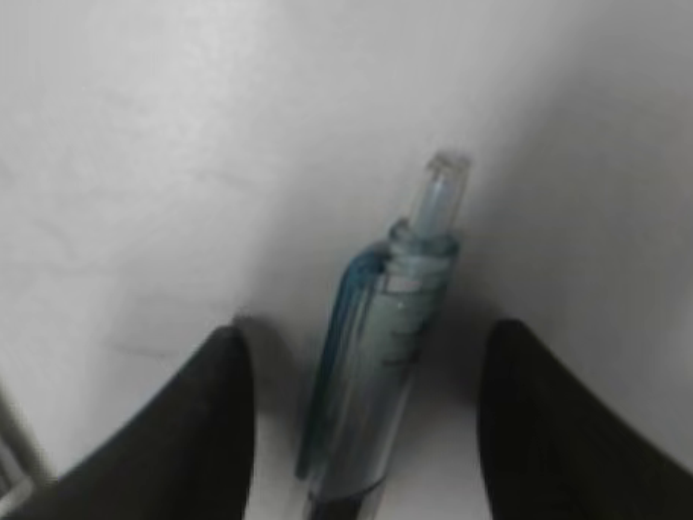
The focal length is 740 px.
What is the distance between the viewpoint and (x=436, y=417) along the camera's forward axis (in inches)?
4.68

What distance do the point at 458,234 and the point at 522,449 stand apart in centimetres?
3.0

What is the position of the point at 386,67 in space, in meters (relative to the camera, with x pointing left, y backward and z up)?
(-0.005, -0.098, 0.025)

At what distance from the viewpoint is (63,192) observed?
4.30 inches

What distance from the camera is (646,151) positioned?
0.098 metres

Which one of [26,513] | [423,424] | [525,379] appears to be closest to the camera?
[26,513]

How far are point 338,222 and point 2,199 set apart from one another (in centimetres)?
4.9

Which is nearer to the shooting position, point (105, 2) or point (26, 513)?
point (26, 513)

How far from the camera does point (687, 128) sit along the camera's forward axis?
0.097 metres

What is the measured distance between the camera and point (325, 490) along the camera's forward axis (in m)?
0.125

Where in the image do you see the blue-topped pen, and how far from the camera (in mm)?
[383, 388], 115 mm

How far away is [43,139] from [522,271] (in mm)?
70

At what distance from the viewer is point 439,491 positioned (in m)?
0.124

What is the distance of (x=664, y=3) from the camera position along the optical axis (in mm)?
91

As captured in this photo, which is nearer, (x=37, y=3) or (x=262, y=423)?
(x=37, y=3)

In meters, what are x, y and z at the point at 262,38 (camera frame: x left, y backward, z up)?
(0.011, -0.098, 0.029)

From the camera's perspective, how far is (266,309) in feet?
0.372
